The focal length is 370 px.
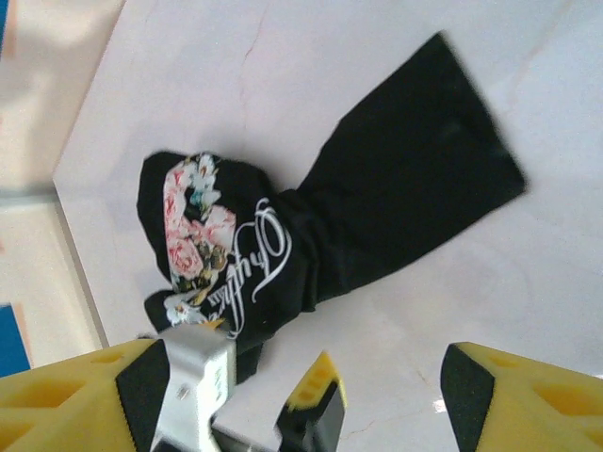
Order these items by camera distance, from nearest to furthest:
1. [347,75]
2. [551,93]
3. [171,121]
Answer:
[551,93] < [347,75] < [171,121]

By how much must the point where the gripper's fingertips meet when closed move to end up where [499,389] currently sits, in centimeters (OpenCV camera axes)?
(3.6, -0.3, -2.5)

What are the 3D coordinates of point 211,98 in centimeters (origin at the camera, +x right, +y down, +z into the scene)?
(-10.3, -14.9, 42.9)

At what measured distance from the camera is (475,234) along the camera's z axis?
26.5 centimetres

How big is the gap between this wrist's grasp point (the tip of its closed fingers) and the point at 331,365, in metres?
0.181

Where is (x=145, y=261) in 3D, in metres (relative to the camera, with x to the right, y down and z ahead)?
(-0.253, 0.058, 0.605)

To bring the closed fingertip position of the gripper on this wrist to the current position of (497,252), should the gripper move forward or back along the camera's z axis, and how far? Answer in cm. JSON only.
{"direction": "forward", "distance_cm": 16.3}

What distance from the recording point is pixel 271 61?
14.25 inches

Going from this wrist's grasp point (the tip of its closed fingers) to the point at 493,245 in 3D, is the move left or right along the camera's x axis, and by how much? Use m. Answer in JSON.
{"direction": "right", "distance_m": 0.134}

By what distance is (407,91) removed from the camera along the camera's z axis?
27.7cm

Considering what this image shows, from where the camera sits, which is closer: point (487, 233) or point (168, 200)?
point (487, 233)

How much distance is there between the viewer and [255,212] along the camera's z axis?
35.0 cm

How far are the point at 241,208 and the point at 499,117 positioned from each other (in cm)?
22.7

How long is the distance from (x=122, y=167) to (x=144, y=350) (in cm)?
59.2

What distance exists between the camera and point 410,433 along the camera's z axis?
32.8cm

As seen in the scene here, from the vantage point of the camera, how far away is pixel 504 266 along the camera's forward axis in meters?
0.256

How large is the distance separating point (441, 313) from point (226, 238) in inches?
8.07

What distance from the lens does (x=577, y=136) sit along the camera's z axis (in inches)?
8.62

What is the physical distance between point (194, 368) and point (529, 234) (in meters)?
0.223

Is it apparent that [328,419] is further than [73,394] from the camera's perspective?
Yes

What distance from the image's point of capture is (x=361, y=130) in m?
0.307

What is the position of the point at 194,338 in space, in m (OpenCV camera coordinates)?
(-0.057, 0.061, 0.201)

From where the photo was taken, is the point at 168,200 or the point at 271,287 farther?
the point at 168,200

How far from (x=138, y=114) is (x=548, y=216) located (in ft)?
1.736

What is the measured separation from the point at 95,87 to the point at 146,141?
18.4cm

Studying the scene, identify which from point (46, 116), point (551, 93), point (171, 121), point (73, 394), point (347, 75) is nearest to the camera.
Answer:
point (73, 394)

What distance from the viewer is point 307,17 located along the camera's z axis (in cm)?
32.7
